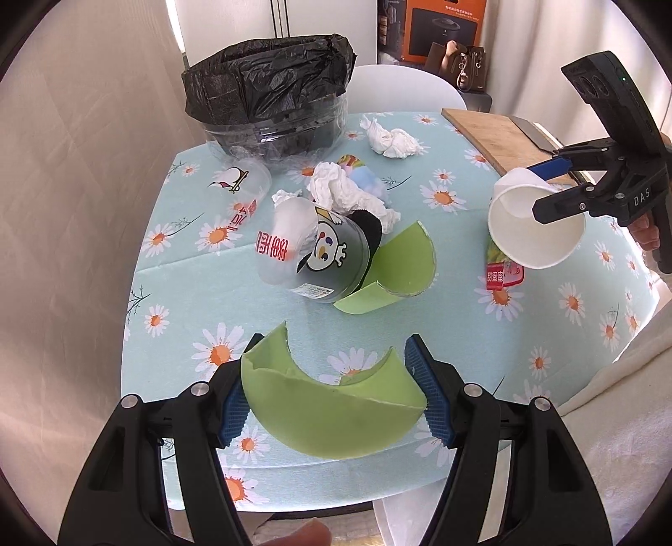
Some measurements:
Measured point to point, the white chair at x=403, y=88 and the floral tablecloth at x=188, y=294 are 0.66 m apart.
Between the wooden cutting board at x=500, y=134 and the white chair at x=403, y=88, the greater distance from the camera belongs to the white chair.
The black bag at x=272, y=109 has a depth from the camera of 0.24 m.
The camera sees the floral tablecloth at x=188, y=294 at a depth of 0.26 m.
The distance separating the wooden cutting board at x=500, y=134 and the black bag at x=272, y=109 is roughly 0.47 m.
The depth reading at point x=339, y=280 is 0.19 m.
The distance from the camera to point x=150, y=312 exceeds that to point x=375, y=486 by 0.09 m.
